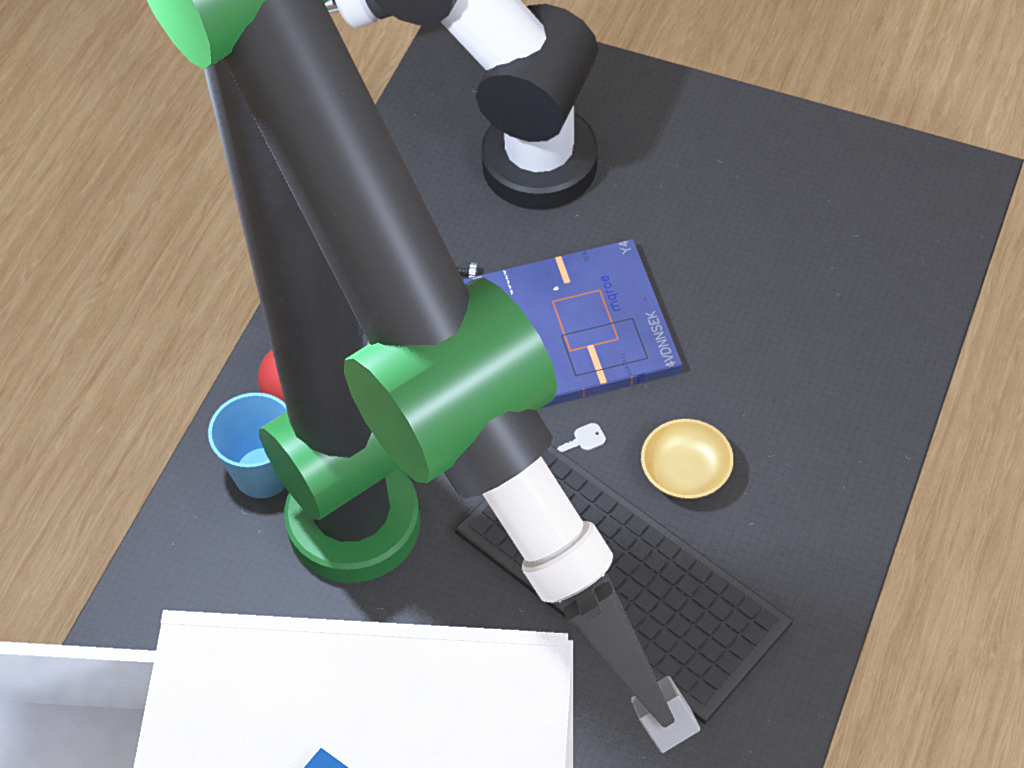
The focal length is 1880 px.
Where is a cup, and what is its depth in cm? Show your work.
Location: (245, 443)
Edges: (246, 494), (247, 394)
Size in pixels = sqrt((247 - 246)^2 + (494 - 394)^2) = 100 px
Actual size ≈ 9.6 cm
Distance = focal length * actual size / size in pixels = 1880 * 9.6 / 100 = 180.5 cm
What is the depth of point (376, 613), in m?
1.75
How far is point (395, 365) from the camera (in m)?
1.20
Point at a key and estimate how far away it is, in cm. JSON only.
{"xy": [585, 438], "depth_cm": 184.9}
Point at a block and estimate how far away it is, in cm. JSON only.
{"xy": [678, 712], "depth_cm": 128.8}
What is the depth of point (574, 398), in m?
1.88
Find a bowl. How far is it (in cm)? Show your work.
Location: (687, 458)
Edges: (641, 459), (732, 459)
Size in pixels = 732 - 641 = 91 px
Actual size ≈ 8.8 cm
Distance = focal length * actual size / size in pixels = 1880 * 8.8 / 91 = 181.8 cm
